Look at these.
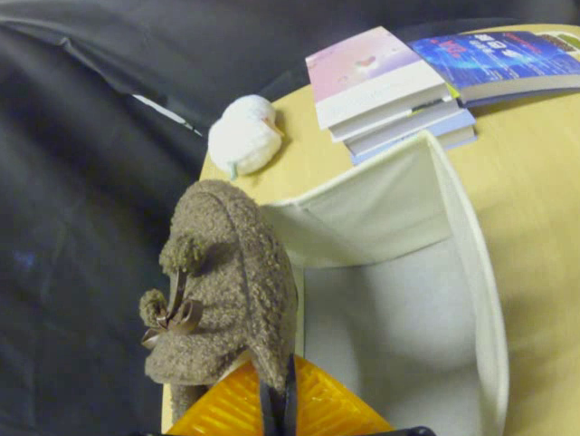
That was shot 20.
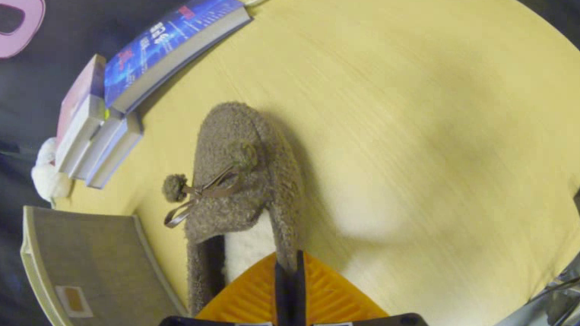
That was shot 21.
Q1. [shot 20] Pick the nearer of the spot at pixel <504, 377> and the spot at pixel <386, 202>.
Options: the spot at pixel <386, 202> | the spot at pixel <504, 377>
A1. the spot at pixel <504, 377>

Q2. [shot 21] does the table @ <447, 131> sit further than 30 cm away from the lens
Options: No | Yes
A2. No

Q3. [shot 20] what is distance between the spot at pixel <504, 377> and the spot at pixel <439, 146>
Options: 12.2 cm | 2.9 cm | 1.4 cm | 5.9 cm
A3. 12.2 cm

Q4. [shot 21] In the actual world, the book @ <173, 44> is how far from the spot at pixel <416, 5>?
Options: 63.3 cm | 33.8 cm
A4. 33.8 cm

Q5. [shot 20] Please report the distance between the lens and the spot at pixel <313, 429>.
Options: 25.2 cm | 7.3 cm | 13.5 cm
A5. 7.3 cm

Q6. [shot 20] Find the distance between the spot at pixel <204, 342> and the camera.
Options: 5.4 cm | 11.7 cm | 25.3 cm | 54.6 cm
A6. 11.7 cm

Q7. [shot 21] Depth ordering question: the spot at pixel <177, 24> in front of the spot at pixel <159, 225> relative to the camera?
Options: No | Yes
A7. No

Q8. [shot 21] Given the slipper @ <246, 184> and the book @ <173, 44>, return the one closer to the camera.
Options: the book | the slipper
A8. the slipper

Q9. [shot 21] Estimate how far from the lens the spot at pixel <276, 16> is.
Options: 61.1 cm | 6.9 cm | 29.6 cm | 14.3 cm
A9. 29.6 cm

